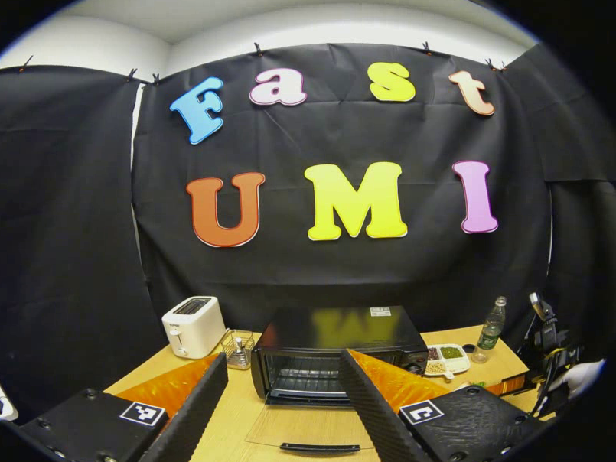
[request] checking depth order, point (435, 143) or point (281, 411) nearer the camera?
[reply] point (281, 411)
[request] What distance separates point (450, 247) from point (281, 411)?
[reply] 72.4 cm
[request] What's the length of the vector from point (239, 325) to point (435, 143)?
[reply] 102.6 cm
[request] What distance separates point (450, 247) from the camera?
[reply] 71.3 cm
[request] How far back from the lens is point (448, 226)?
[reply] 71.4 cm
[request] What distance separates point (415, 291) from the camera?
[reply] 72.7 cm
[request] Say the depth of point (138, 319).
[reply] 74.4 cm
[request] is the camera less than 30 cm away from point (239, 325)
[reply] no
